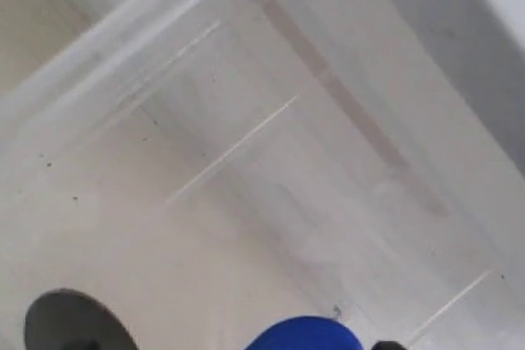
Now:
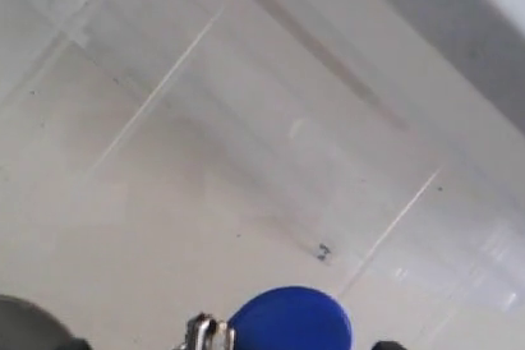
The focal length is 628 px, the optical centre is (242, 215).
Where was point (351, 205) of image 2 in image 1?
[369, 272]
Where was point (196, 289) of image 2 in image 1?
[207, 337]
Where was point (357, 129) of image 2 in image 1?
[385, 200]
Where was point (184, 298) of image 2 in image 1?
[195, 344]
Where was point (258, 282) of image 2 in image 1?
hidden
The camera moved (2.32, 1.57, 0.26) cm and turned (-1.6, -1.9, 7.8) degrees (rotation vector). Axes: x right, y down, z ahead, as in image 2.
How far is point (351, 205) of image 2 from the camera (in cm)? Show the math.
Same point in image 1: (369, 272)
Lens distortion: small
With the camera's turn undone = (369, 272) rotated by (1.6, 1.9, -7.8) degrees = (396, 236)
Disparity in x = 396 − 351 = 45 px
Pixels from centre = 396 − 242 = 154 px
Depth = (focal length × move right − pixels from centre × move ahead) / disparity = (628 × 2.32 − 154 × 0.26) / 45 = (1456.96 − 40.04) / 45 = 1416.92 / 45 = 31.5 cm
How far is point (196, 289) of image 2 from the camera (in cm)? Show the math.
Same point in image 1: (207, 337)
Lens distortion: small
With the camera's turn undone = (207, 337) rotated by (1.6, 1.9, -7.8) degrees = (244, 321)
Disparity in x = 244 − 196 = 48 px
Pixels from centre = 244 − 242 = 2 px
Depth = (focal length × move right − pixels from centre × move ahead) / disparity = (628 × 2.32 − 2 × 0.26) / 48 = (1456.96 − 0.52) / 48 = 1456.44 / 48 = 30.3 cm
